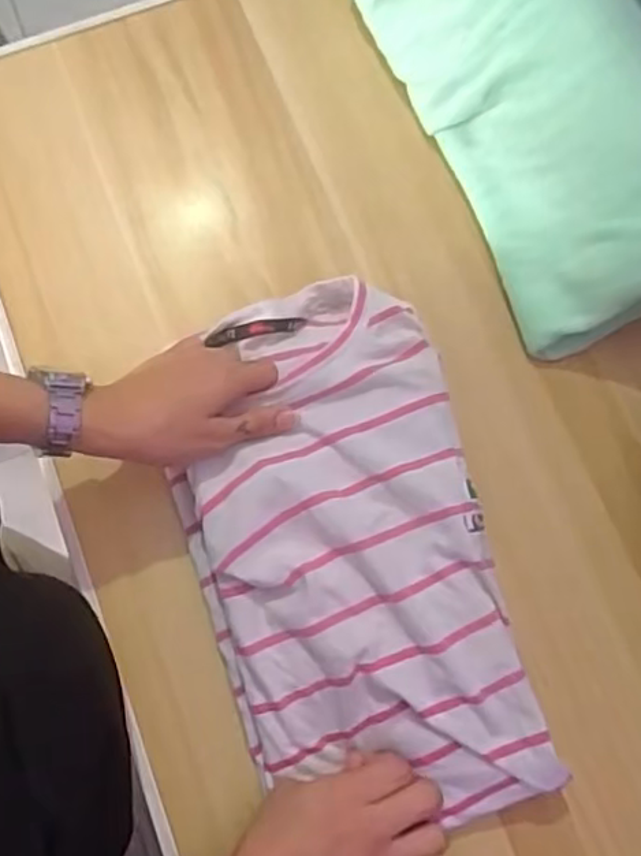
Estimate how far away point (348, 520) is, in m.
0.443
